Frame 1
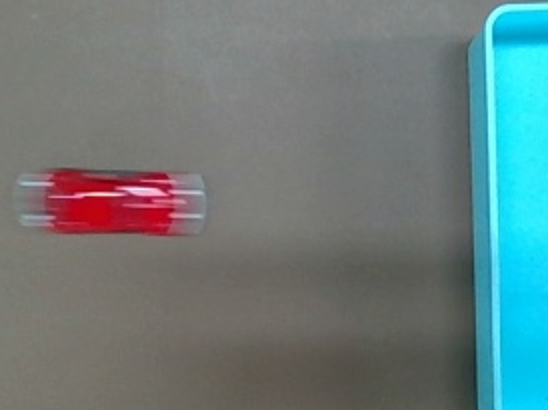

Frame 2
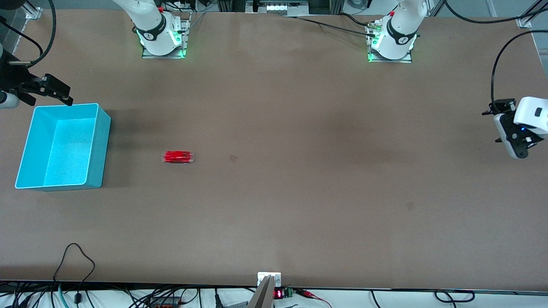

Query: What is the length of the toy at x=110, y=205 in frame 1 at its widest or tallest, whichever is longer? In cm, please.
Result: My estimate is 13.6 centimetres.
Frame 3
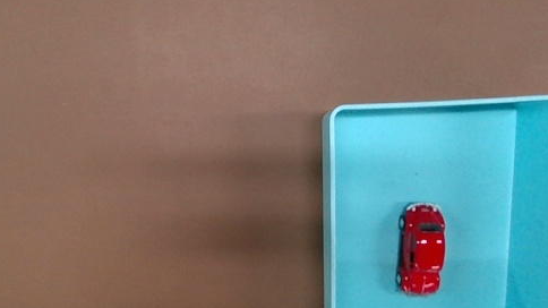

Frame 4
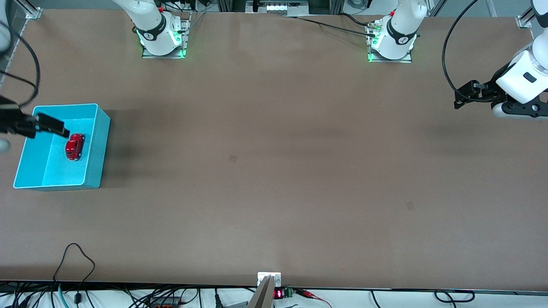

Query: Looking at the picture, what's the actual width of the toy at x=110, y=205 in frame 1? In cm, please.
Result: I'd put it at 4.4 centimetres.
